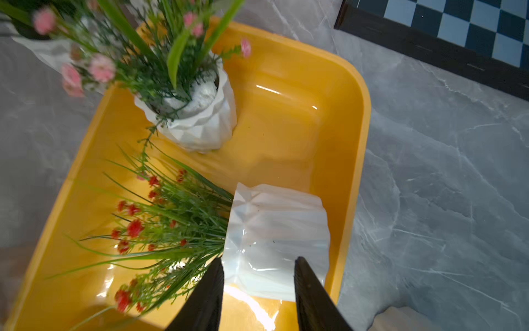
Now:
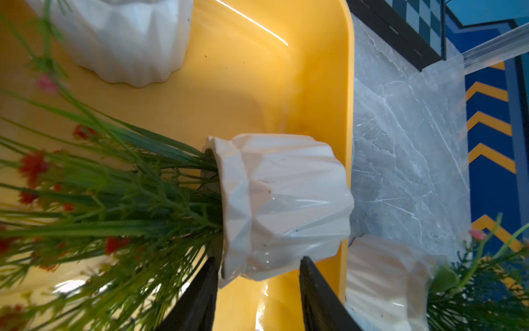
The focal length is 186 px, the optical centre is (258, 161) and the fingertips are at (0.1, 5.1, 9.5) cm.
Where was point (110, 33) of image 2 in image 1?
[184, 139]
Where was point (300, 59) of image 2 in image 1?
[326, 122]
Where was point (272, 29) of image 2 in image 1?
[304, 99]
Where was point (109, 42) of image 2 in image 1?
[184, 142]
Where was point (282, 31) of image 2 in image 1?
[312, 100]
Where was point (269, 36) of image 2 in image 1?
[302, 105]
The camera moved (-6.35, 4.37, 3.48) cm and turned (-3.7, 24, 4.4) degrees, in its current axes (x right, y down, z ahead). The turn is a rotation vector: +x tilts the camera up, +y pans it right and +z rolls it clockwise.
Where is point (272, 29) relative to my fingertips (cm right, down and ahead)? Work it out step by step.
Same point in image 1: (304, 99)
Lens distortion: small
With the camera's turn undone = (304, 99) rotated by (3.7, -24, -4.4) degrees = (220, 85)
Shift in y = 85 - 29 = 56 px
Pixels from centre = 85 - 161 = -76 px
Depth = (focal length * move down - pixels from centre * move ahead) / shift = (186 * 4.37 - (-76) * 3.48) / 56 = (812.82 - (-264.48)) / 56 = 1077.3 / 56 = 19.2 cm
Right of the camera ≈ 1.4 cm
Down from the camera ≈ -12.8 cm
From the fingertips = (right, down, depth) - fingertips = (1.4, -12.8, 19.2) - (0.1, 5.1, 9.5) = (1.3, -17.9, 9.7) cm
Is that point where the fingertips would close? no
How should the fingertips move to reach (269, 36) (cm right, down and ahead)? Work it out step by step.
Same point in image 1: (302, 105)
Lens distortion: small, but non-square pixels can throw off triangulation
Depth by eye ≈ 20.5 cm
Right of the camera ≈ 1.2 cm
Down from the camera ≈ -12.9 cm
From the fingertips = (right, down, depth) - fingertips = (1.2, -12.9, 20.5) - (0.1, 5.1, 9.5) = (1.1, -18.0, 11.0) cm
Is that point where the fingertips would close? no
